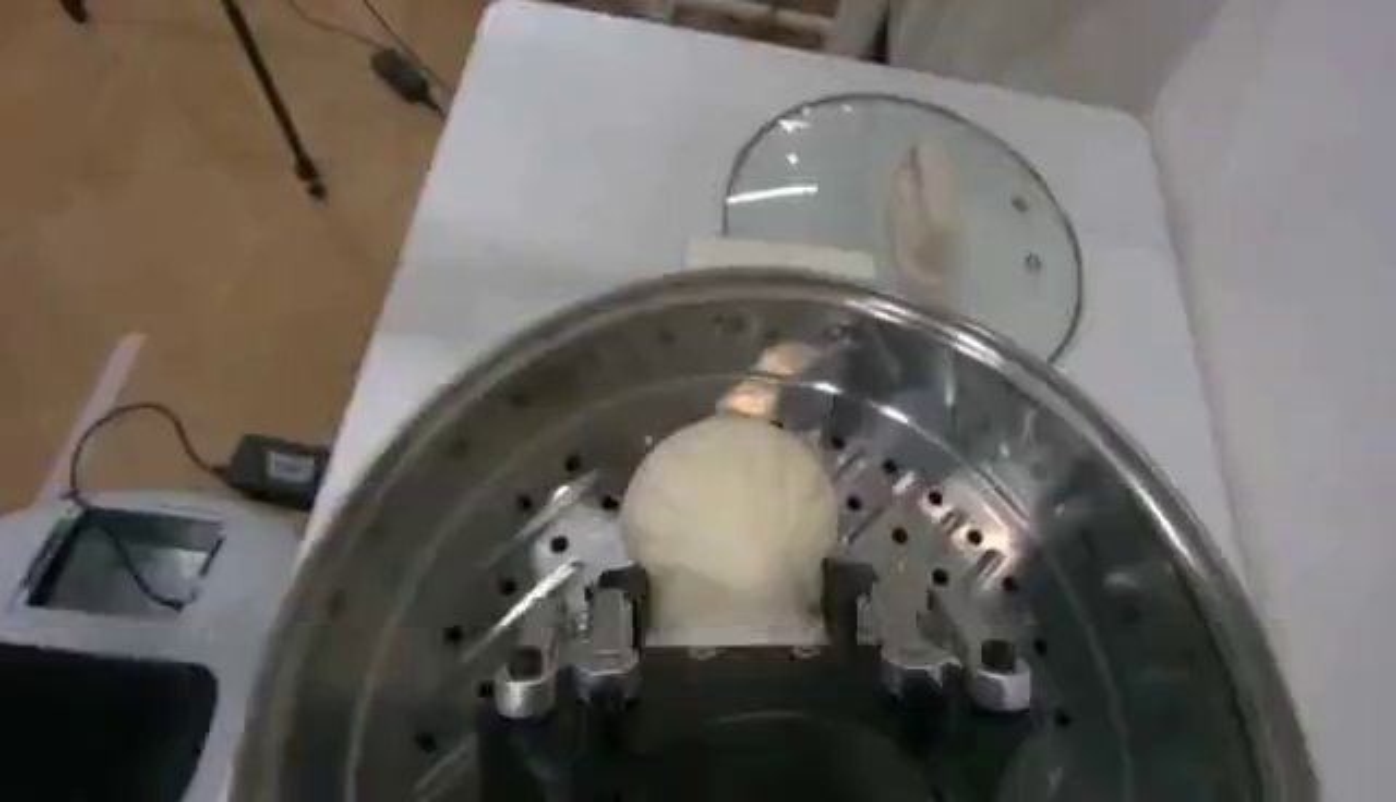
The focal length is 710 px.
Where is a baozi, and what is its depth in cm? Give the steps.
Location: (725, 526)
Edge pixels: (622, 535), (835, 516)
Size in the image = √((835 - 622)² + (535 - 516)²) = 214 px
Real size ≈ 5.9 cm
Depth = focal length · real size / size in the image = 710 · 5.9 / 214 = 19.6 cm
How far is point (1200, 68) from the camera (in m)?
0.581
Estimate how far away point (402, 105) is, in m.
1.483
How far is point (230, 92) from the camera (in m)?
1.443
